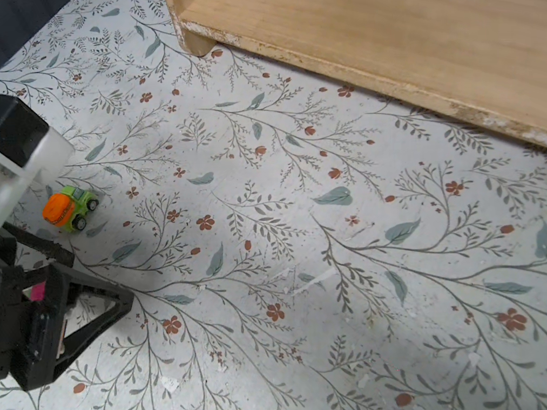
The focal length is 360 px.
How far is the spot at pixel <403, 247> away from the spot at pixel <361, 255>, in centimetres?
Approximately 3.3 cm.
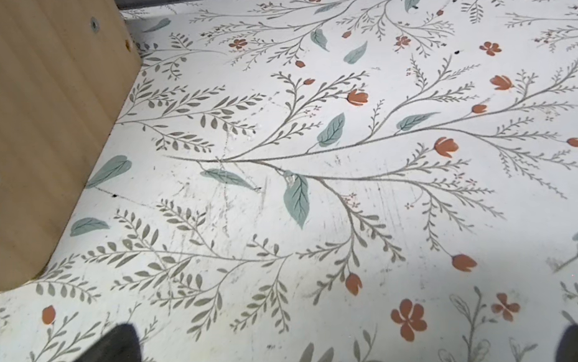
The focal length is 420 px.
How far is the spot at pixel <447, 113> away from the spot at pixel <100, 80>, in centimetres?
Approximately 24.2 cm.
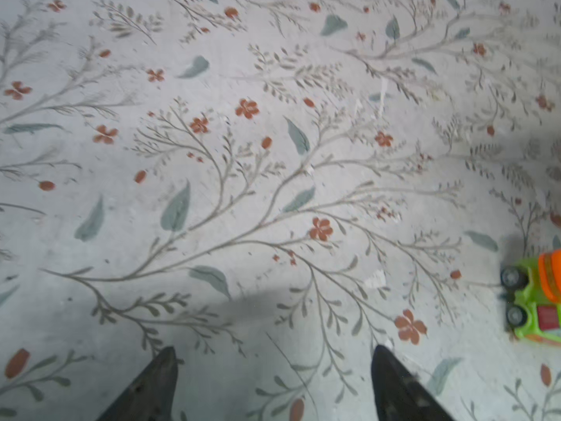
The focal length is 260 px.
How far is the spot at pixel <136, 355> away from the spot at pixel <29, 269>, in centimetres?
Approximately 6.9 cm.
